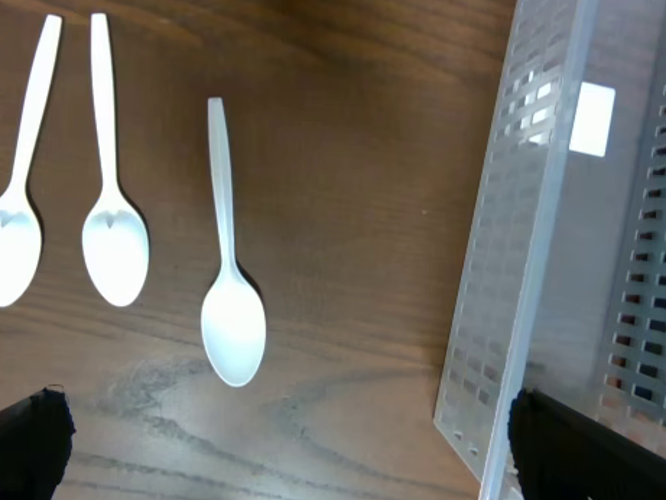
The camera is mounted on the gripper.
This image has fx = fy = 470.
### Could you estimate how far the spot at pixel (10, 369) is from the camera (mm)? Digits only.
255

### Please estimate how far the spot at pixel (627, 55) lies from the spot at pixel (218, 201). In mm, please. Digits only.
283

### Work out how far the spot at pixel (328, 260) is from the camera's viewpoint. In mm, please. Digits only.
291

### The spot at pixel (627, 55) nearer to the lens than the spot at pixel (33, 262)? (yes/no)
no

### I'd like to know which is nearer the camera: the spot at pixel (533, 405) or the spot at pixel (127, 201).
spot at pixel (533, 405)

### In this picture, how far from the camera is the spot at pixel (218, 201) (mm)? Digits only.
276

